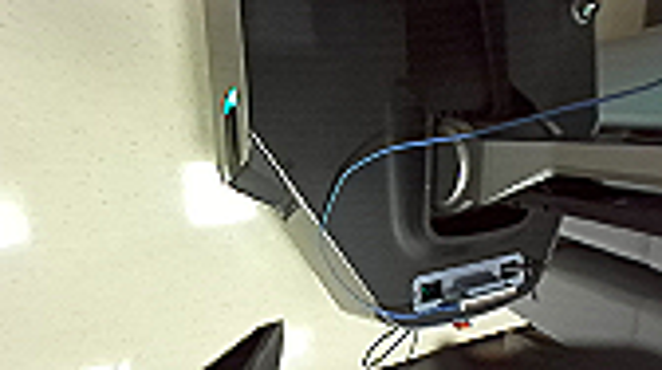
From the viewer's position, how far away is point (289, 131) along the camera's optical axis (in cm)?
43.5

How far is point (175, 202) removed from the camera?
2.290ft

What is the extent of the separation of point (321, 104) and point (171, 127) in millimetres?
365

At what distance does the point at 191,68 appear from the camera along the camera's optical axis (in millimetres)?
667

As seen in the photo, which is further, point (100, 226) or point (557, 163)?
point (100, 226)

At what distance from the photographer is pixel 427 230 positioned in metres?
0.475

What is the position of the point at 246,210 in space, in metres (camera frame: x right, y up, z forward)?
(-0.177, -0.053, 0.747)

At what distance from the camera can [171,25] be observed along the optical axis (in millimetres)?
646

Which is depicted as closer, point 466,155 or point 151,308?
point 466,155

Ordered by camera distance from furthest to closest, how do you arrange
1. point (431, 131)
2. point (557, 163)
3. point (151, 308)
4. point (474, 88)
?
point (151, 308)
point (474, 88)
point (431, 131)
point (557, 163)

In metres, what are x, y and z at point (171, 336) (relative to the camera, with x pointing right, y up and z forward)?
(-0.329, -0.313, 0.737)

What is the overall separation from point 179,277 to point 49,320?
234 millimetres

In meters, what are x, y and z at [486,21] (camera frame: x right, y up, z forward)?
(0.252, 0.266, 0.578)

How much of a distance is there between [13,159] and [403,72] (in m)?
0.658

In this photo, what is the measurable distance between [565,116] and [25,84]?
91.6 cm

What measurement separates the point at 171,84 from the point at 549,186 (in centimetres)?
62.6

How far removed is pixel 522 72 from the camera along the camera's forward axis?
1.912ft

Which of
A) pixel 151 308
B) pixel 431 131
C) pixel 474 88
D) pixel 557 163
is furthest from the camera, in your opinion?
pixel 151 308

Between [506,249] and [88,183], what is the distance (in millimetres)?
732

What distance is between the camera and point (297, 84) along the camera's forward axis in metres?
0.439

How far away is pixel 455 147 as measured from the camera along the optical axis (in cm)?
42.9

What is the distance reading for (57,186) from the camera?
0.634 meters

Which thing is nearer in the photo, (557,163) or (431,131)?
(557,163)
